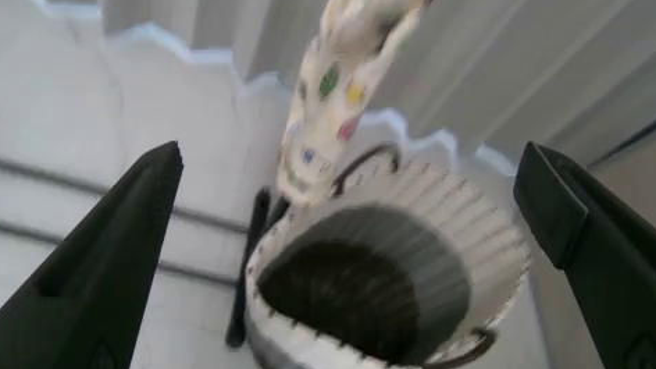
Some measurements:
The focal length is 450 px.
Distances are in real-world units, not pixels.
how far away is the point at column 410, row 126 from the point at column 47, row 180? 103.2 centimetres
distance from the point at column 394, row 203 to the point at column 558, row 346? 72.2 centimetres
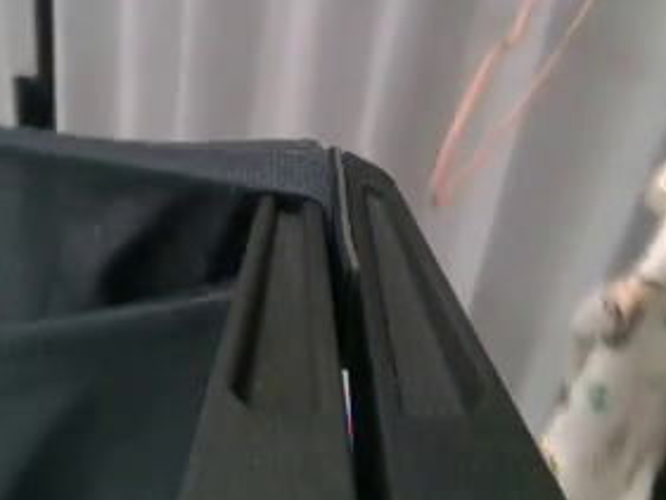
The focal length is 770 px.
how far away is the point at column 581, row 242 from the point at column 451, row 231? 22.1 centimetres
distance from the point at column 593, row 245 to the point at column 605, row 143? 15.7 centimetres
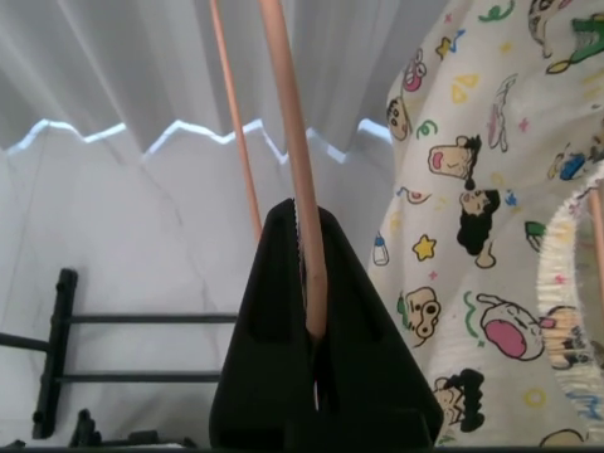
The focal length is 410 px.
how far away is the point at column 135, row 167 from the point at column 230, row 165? 27.7 centimetres
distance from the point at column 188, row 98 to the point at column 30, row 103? 44.7 centimetres
